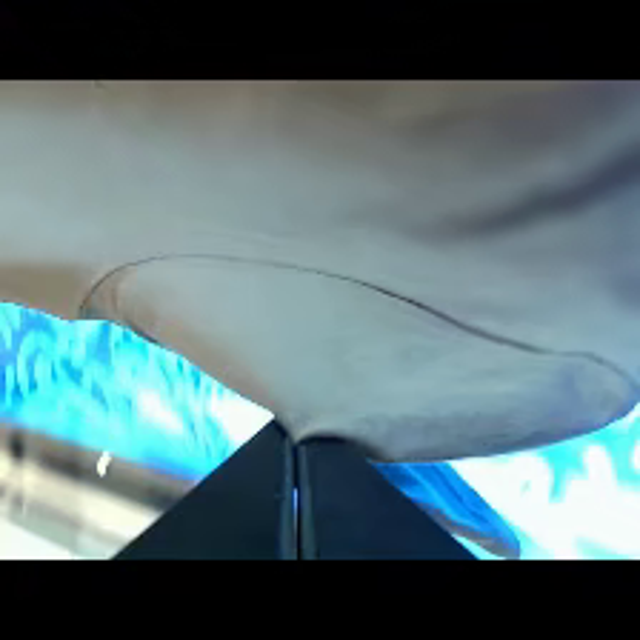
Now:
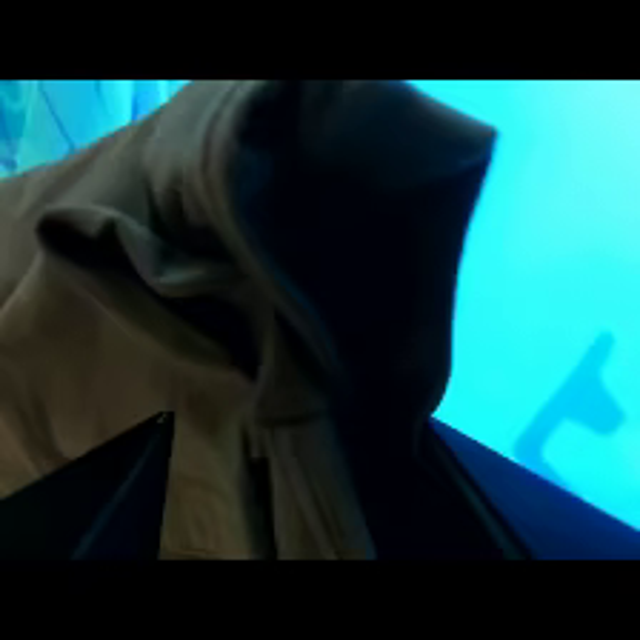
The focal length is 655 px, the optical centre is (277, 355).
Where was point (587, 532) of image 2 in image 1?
on the gripper
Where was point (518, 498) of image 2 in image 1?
on the gripper
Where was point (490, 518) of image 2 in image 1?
on the gripper
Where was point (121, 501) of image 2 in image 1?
on the gripper
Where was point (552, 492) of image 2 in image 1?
on the gripper
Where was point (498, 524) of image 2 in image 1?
on the gripper
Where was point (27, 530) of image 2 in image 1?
on the gripper
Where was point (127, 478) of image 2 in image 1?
on the gripper
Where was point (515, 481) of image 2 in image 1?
on the gripper
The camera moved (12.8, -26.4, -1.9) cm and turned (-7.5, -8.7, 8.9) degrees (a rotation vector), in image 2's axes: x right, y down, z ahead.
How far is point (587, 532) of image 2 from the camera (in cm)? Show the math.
Match in image 1: it moves with the camera, so can't triangulate
Depth ≈ 10.6 cm
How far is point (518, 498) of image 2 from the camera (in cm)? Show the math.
Match in image 1: it moves with the camera, so can't triangulate
Depth ≈ 11.9 cm
